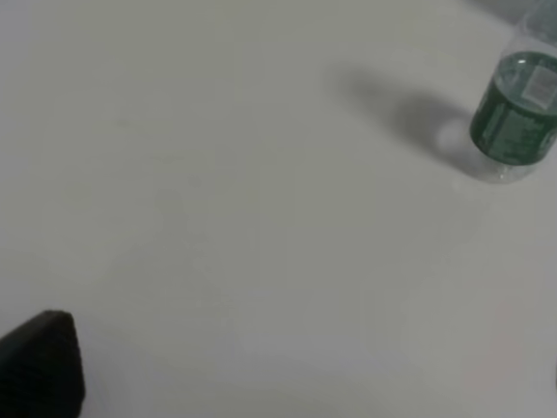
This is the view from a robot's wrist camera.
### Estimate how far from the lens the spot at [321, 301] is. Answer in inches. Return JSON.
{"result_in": 13.1}

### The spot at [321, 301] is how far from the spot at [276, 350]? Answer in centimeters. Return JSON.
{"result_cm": 4.0}

